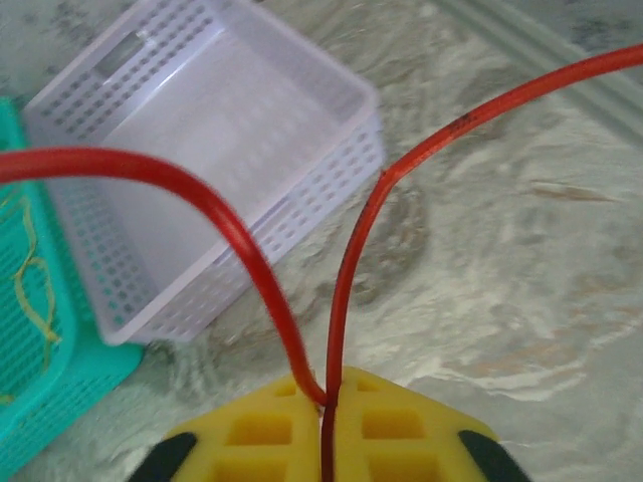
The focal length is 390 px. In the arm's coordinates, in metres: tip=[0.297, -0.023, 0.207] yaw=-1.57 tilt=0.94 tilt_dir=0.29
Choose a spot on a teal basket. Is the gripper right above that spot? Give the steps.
Teal basket: pixel (54, 379)
Going straight down, the gripper lands at: (435, 410)
Gap right in the picture ≈ -0.213 m
Gap up in the picture ≈ 0.021 m
Picture right, in the arm's axes = (cos(yaw), sin(yaw)) = (cos(-1.57), sin(-1.57)) = (0.001, -1.000)
Picture up, in the arm's axes = (-sin(yaw), cos(yaw)) = (1.000, 0.001)
Move = gap right × picture right + gap up × picture up = -0.213 × (0.001, -1.000) + 0.021 × (1.000, 0.001) = (0.021, 0.213) m
New position = tip + move = (0.297, -0.023) + (0.021, 0.213) = (0.318, 0.190) m
Distance to move = √(0.021² + 0.213²) = 0.214 m
Lined up (within 0.02 m)? 0.214 ≥ 0.02, so no
